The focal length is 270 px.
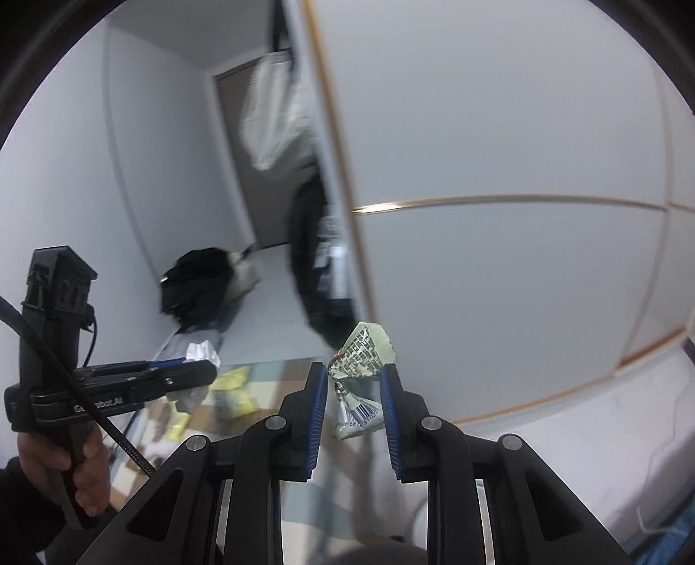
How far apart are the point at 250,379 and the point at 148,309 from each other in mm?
1197

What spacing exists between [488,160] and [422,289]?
0.718 ft

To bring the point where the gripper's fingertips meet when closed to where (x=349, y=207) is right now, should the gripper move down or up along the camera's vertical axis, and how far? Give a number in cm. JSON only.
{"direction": "up", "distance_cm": 16.0}

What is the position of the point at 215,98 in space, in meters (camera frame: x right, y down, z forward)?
(-1.342, -1.953, 1.769)

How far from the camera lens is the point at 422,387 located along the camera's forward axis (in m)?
0.531

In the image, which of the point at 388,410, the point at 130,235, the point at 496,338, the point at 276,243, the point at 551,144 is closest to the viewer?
the point at 388,410

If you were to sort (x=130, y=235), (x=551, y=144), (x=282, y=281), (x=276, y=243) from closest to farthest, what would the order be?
(x=551, y=144), (x=130, y=235), (x=282, y=281), (x=276, y=243)

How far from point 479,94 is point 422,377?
50.3 cm

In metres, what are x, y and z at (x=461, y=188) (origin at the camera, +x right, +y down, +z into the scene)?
(0.144, -0.151, 0.320)

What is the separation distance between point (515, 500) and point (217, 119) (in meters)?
2.901

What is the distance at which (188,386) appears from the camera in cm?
14.8

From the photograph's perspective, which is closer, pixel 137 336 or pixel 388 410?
pixel 388 410

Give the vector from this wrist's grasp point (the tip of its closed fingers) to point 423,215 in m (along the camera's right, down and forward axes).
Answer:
(0.093, -0.152, 0.215)

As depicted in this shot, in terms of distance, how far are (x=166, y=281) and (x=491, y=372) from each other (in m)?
1.573

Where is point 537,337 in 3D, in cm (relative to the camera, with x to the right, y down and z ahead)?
(37.9, 7.7, 45.8)

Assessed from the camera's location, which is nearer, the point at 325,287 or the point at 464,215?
the point at 464,215

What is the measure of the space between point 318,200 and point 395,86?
310mm

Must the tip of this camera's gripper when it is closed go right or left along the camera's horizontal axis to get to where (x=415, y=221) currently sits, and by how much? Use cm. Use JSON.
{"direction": "right", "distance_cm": 8.3}

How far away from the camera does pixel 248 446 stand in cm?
6.2

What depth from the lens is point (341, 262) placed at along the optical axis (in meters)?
0.522

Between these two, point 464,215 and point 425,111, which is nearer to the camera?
point 425,111

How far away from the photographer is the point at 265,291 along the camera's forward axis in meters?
1.747

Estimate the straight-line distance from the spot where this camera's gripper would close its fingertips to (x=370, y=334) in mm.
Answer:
21

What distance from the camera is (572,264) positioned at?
0.366 metres

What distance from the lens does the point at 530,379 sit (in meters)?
0.530

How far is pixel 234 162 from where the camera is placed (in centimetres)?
218.6

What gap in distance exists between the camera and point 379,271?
39.1cm
